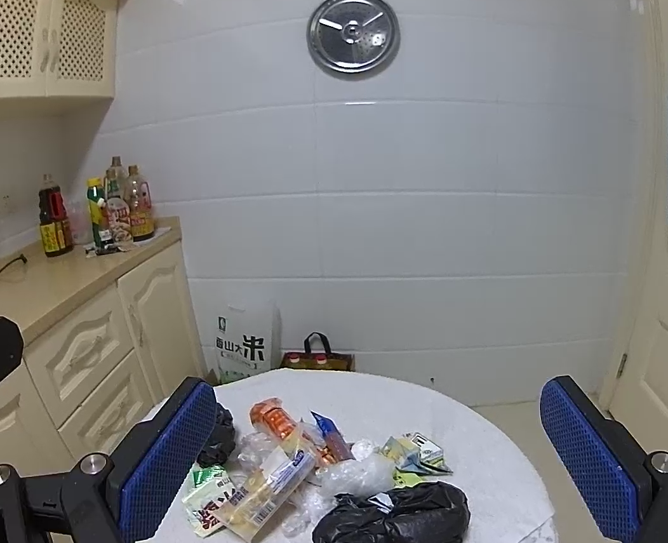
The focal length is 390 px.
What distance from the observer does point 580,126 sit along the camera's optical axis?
3.435 feet

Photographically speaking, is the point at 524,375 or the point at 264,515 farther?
the point at 524,375

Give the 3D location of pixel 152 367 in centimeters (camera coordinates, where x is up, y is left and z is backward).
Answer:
(-30.3, 58.5, -113.3)

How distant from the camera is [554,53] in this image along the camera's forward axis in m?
0.978

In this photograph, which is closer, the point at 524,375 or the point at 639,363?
the point at 639,363

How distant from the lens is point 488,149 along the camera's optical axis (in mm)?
1119

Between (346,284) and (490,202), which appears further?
(346,284)

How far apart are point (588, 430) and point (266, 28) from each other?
51.74 inches

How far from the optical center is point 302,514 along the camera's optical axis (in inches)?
13.97

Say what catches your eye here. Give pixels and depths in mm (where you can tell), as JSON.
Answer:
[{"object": "orange packet", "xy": [273, 418], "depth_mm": 455}, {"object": "large tied black bag", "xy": [394, 526], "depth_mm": 289}, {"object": "smaller black bag", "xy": [216, 437]}, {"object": "clear snack pack", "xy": [264, 494]}]

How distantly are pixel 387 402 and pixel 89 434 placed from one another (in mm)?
783

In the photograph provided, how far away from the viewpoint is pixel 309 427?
0.460 meters

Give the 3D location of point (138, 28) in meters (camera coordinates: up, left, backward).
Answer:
(0.865, 0.735, -1.090)

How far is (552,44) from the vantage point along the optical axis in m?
0.968

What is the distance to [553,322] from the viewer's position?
129.4 cm

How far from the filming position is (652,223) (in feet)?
3.355

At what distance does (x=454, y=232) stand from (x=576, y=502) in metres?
1.005

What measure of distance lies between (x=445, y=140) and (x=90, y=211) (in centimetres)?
118.0
